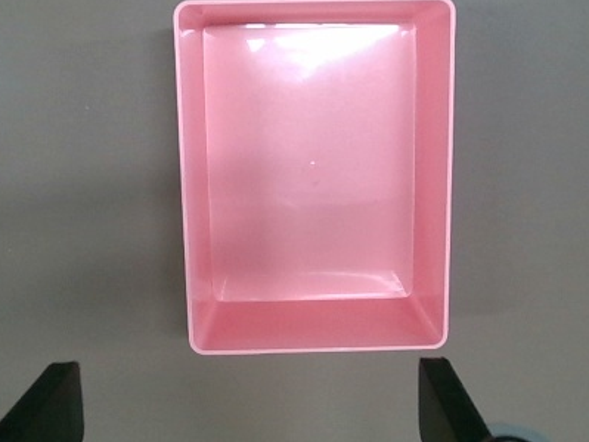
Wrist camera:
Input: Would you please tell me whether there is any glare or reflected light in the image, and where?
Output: Yes, bright glare near the top.
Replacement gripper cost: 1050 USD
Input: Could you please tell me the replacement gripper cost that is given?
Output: The replacement gripper cost is 1050 USD.
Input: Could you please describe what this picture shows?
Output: An empty pink rectangular bin sits on a plain grey surface, seen from above, with two dark gripper fingers at the bottom edge of the view.
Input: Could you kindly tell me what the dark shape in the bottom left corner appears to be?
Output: A gripper finger
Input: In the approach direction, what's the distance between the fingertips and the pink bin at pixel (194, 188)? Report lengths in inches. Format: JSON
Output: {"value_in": 15.2}
